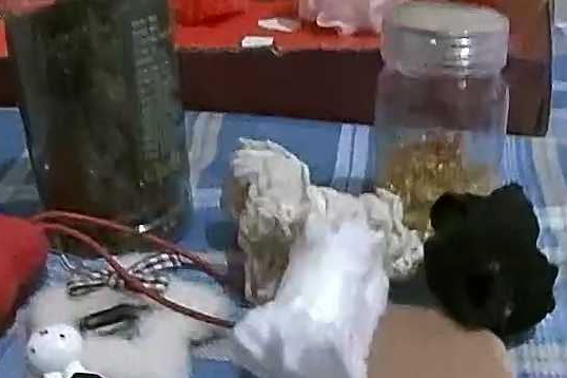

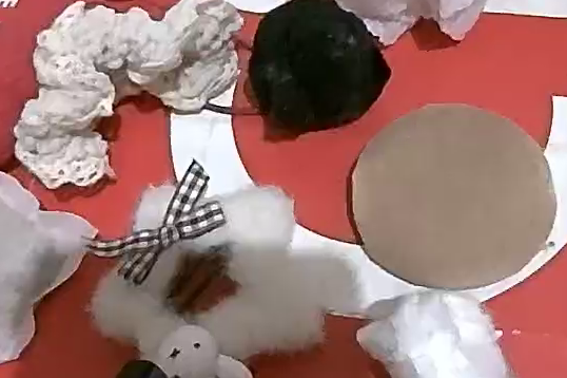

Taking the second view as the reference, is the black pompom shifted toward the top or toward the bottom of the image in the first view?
toward the bottom

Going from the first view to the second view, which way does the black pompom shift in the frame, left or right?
left

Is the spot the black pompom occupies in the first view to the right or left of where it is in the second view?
right

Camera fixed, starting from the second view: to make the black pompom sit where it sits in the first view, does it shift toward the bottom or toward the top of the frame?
toward the bottom

